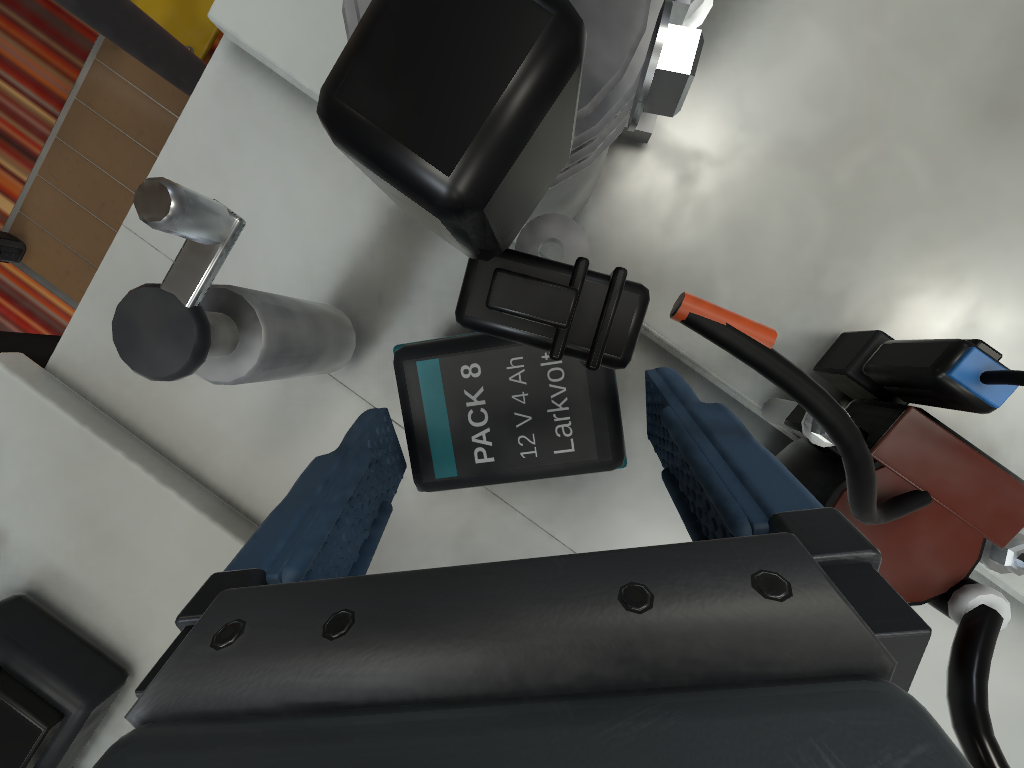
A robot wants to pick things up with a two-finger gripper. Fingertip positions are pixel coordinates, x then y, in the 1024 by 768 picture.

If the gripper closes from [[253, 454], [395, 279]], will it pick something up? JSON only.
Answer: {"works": false, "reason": "misses"}

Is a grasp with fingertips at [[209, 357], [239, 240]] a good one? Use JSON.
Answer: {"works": false, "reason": "too_narrow"}

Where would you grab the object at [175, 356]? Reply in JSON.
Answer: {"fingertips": [[125, 261], [301, 359]]}

